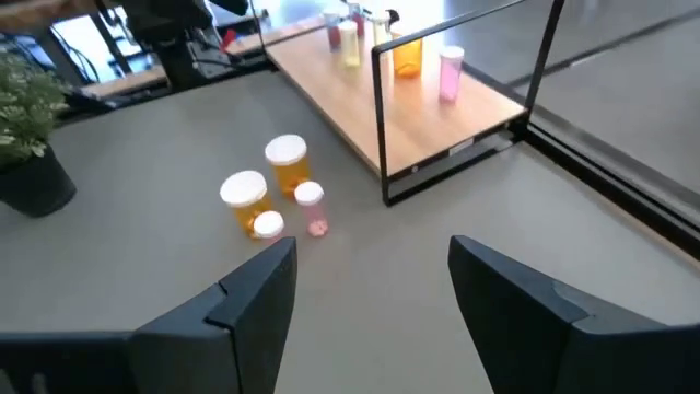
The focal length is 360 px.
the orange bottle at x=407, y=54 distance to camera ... 19in
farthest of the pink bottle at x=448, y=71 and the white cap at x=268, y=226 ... the pink bottle
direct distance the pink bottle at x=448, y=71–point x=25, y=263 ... 21in
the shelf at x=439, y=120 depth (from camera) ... 16in
